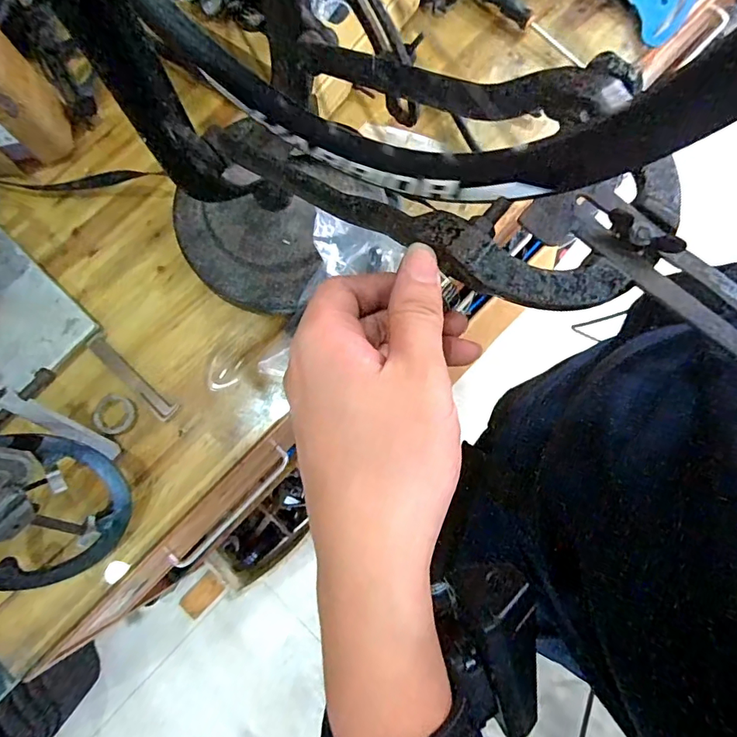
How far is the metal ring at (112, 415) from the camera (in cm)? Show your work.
Opposite edges: (91, 415), (138, 415)
True size ≈ 5.4 cm
Apparent size = 138 - 91 = 47 px
Focal length ≈ 490 px
Depth = focal length · true size / apparent size = 490 · 5.4 / 47 = 56.3 cm
